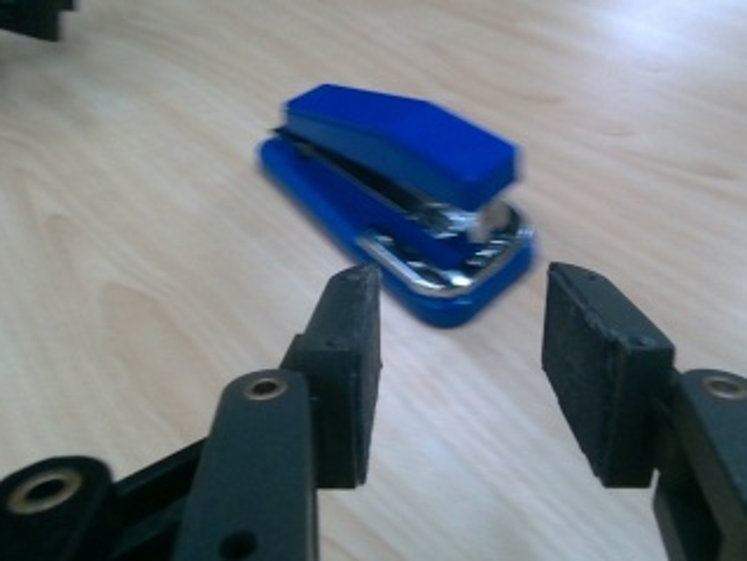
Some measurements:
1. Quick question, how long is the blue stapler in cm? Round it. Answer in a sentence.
Physically, the blue stapler is about 11 cm in length.
